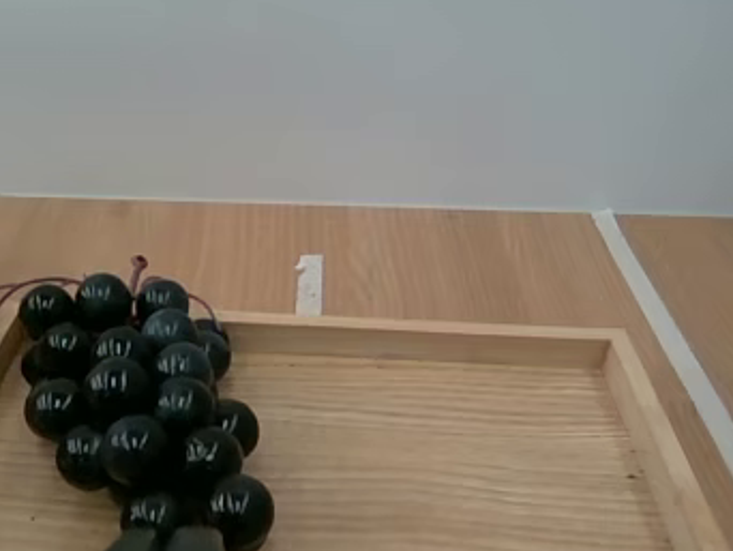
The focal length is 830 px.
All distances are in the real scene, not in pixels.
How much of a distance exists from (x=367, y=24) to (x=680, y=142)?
181 millimetres

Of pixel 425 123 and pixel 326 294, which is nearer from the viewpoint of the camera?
pixel 326 294

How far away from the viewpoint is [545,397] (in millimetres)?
333

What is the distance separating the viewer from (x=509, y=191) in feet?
1.60

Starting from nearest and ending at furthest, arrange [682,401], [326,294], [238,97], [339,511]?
[339,511] < [682,401] < [326,294] < [238,97]

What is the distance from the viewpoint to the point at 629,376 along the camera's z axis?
32.5 cm

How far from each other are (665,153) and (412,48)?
0.15m

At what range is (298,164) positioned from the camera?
473 mm

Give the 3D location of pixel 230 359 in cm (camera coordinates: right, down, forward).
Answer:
(-5.2, 3.2, 31.2)

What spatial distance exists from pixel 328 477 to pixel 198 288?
14.8 cm

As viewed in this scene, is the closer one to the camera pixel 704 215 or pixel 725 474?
pixel 725 474

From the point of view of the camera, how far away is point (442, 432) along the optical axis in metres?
0.31

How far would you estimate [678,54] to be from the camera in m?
0.45

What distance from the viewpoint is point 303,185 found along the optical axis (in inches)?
18.88

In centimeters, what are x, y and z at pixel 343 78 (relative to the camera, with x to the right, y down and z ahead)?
(-1.3, -10.3, 44.9)

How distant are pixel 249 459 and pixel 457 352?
0.10 meters

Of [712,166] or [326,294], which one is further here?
[712,166]

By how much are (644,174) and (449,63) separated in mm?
128

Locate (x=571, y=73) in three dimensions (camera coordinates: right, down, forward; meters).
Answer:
(0.103, -0.103, 0.453)

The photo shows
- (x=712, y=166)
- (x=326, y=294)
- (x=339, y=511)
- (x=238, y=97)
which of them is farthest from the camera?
(x=712, y=166)

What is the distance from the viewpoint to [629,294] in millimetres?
421

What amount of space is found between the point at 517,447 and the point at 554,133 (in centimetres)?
21.6

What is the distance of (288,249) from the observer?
44.0cm
